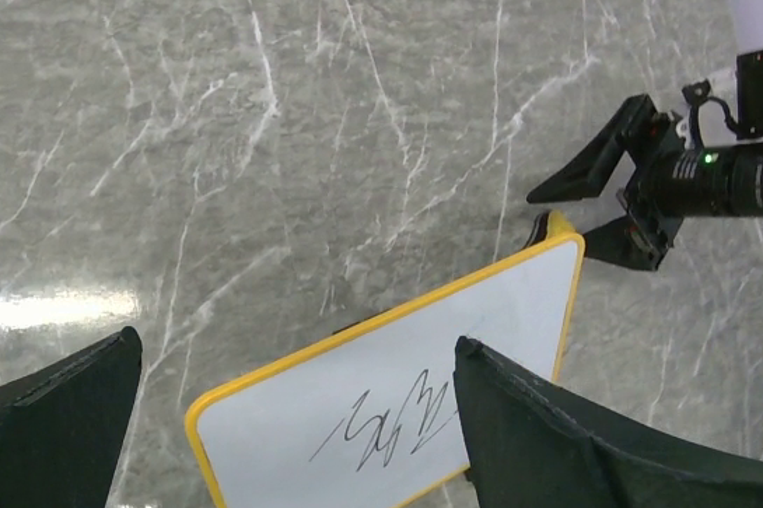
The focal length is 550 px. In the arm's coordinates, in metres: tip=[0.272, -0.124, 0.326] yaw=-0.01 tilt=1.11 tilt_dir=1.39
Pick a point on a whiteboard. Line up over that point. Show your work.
Whiteboard: pixel (311, 447)
Where the gripper would land: (187, 378)
Offset right in the picture ≈ 0.071 m
Offset up in the picture ≈ -0.045 m
Picture right, in the arm's axes = (cos(yaw), sin(yaw)) = (cos(-0.01), sin(-0.01)) = (1.000, -0.010)
Picture up, in the arm's axes = (-sin(yaw), cos(yaw)) = (0.010, 1.000)
Move = offset right × picture right + offset up × picture up = 0.071 × (1.000, -0.010) + (-0.045) × (0.010, 1.000) = (0.071, -0.046) m
Target = tip + move = (0.272, -0.124) + (0.071, -0.046) = (0.343, -0.170) m
Length of the move = √(0.071² + (-0.046)²) = 0.085 m
Lined up before moving (within 0.02 m)? 0.085 ≥ 0.02, so no
